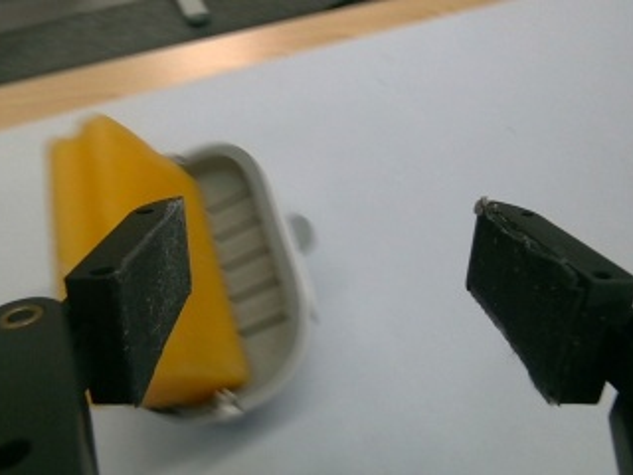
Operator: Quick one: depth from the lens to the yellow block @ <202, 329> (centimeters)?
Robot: About 16.5 centimeters from the camera.
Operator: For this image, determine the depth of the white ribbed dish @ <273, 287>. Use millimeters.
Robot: Somewhere near 197 millimeters.
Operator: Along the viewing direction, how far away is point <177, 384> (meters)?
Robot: Point <177, 384> sits about 0.148 meters away.
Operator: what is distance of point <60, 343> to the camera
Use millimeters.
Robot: About 64 millimeters from the camera.
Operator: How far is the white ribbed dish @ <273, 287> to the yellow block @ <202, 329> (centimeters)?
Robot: About 4.2 centimeters, straight-line.
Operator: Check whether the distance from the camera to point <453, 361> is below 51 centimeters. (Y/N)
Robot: Y
